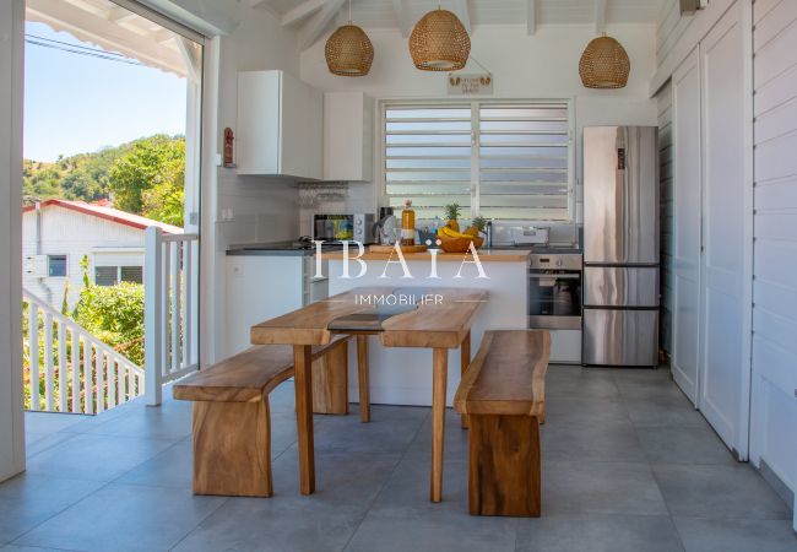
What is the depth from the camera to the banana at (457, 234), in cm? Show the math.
Edge pixels: (437, 234), (474, 236)
Real span across the line of sight ≈ 21.6 cm
Span in the image = √((474 - 437)² + (236 - 234)²) = 37 px
Focal length ≈ 800 px
Depth = focal length × real span / span in the image = 800 × 21.6 / 37 = 467.0 cm
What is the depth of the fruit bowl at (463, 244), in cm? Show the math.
Edge pixels: (439, 244), (482, 246)
Real span across the line of sight ≈ 25.0 cm
Span in the image = √((482 - 439)² + (246 - 244)²) = 43 px
Depth = focal length × real span / span in the image = 800 × 25.0 / 43 = 465.1 cm
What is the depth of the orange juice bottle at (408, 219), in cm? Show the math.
Edge pixels: (408, 199), (407, 246)
Real span across the line of sight ≈ 28.5 cm
Span in the image = √((408 - 407)² + (246 - 199)²) = 47 px
Depth = focal length × real span / span in the image = 800 × 28.5 / 47 = 485.1 cm
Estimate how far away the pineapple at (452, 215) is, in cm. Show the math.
Edge pixels: (453, 202), (452, 230)
Real span across the line of sight ≈ 17.5 cm
Span in the image = √((453 - 452)² + (230 - 202)²) = 28 px
Depth = focal length × real span / span in the image = 800 × 17.5 / 28 = 500.0 cm
